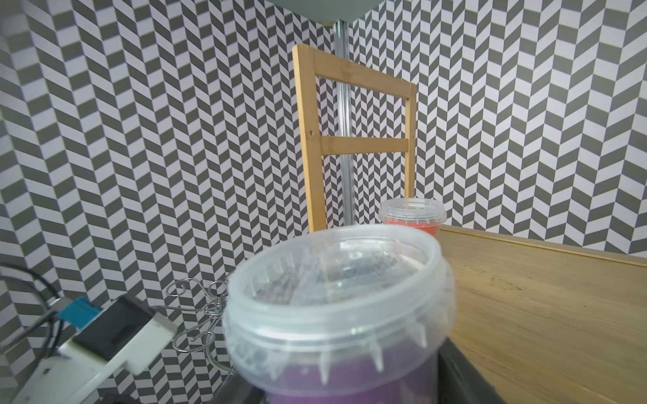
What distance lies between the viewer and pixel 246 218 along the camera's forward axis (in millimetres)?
591

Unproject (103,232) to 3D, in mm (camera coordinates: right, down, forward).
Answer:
(-435, 35, 410)

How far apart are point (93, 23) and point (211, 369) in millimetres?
705

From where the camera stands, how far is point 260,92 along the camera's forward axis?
0.56m

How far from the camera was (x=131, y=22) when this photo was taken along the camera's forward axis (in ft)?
1.28

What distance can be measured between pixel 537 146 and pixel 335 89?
56.4 centimetres

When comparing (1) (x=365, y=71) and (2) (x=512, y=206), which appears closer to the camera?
(1) (x=365, y=71)

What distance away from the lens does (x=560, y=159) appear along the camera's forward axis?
391 millimetres

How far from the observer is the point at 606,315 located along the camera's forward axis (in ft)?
0.54

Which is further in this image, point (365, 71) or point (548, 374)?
point (365, 71)

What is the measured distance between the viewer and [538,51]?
387 mm

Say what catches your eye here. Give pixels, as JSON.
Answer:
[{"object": "seed container", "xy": [339, 297]}]

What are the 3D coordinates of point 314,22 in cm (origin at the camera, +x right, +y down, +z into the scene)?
(-7.6, -49.4, 62.9)

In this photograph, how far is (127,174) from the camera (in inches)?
16.62

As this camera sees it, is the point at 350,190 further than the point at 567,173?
Yes

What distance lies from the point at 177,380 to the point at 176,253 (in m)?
0.29

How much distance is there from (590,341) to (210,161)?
0.62 metres

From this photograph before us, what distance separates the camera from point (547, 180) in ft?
1.34
